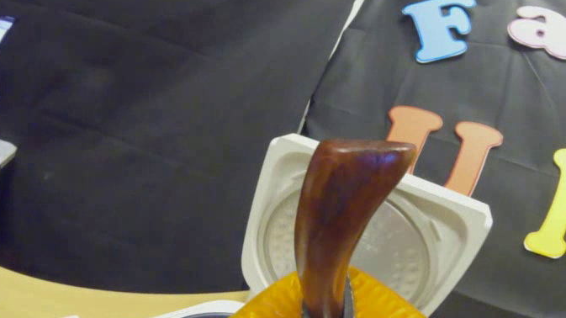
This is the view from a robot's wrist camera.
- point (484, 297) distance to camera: 40.5 cm
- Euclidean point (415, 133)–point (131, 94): 83.5 cm
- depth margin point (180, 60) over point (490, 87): 20.2 cm
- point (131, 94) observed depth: 71.0 cm
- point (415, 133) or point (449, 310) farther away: Point (415, 133)
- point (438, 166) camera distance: 59.8 cm
